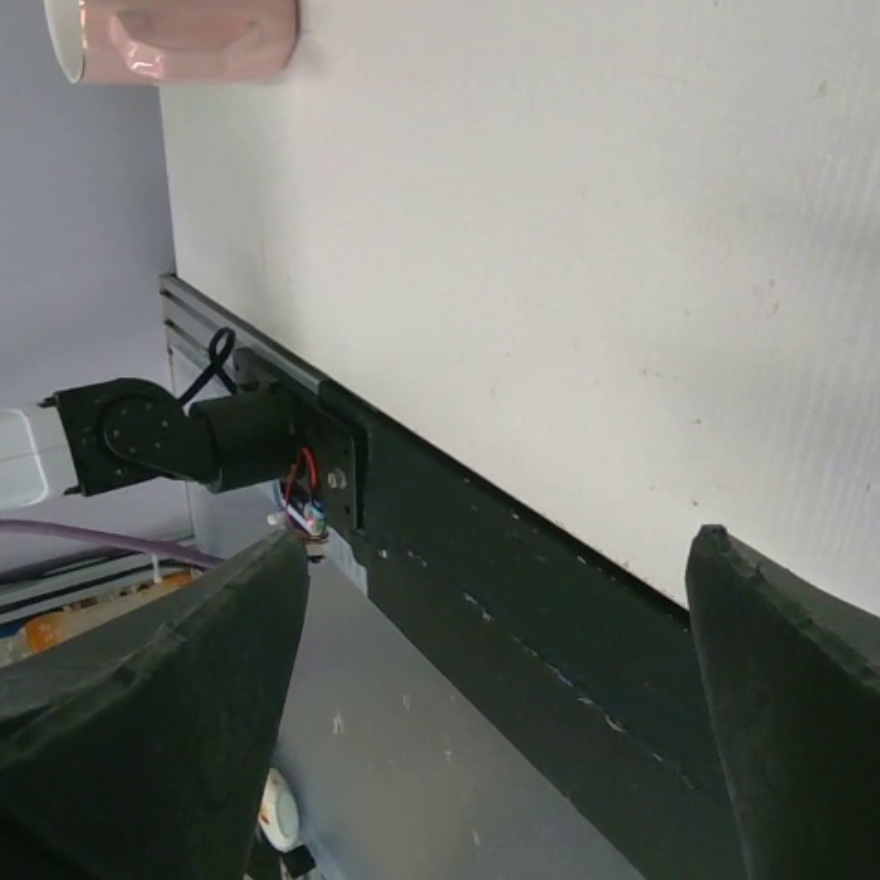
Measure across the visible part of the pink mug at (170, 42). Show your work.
True span ≈ 12.5 cm
Edge pixels: (54, 42), (296, 42)
Span in the image = 296 - 54 = 242 px
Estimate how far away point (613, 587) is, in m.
0.320
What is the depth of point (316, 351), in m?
0.501
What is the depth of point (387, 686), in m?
0.526
